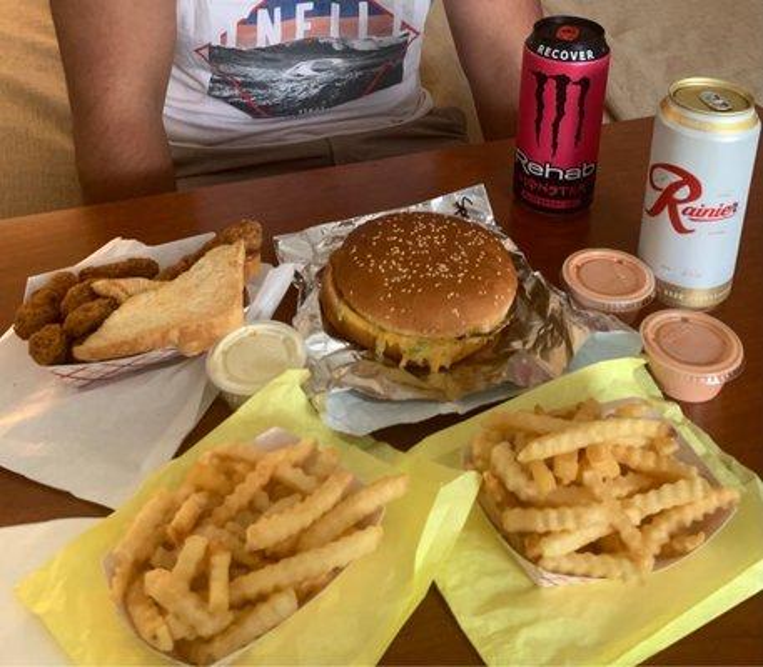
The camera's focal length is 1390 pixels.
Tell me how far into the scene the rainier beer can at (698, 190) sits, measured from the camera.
around 0.876 m
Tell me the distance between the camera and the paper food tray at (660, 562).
around 0.752 m
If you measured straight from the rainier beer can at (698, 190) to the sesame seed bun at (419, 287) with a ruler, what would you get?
around 0.186 m
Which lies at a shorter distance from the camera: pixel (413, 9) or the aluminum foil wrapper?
the aluminum foil wrapper
